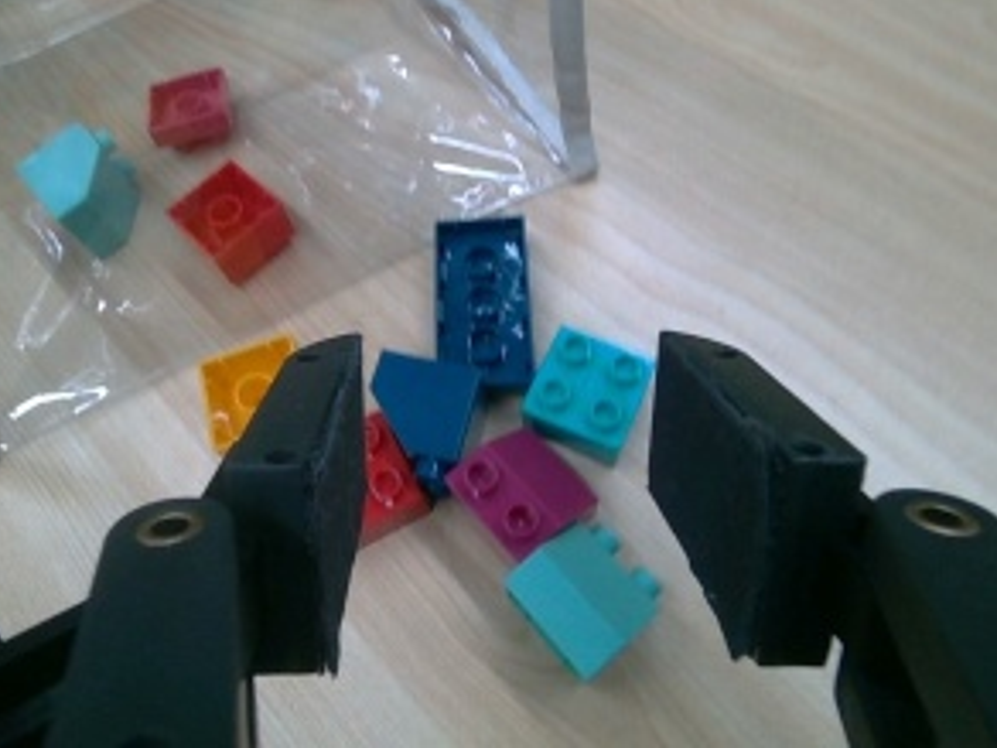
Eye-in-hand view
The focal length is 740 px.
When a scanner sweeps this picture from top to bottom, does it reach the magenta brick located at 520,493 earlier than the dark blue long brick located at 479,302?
no

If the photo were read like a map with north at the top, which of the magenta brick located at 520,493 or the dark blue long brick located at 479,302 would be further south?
the magenta brick

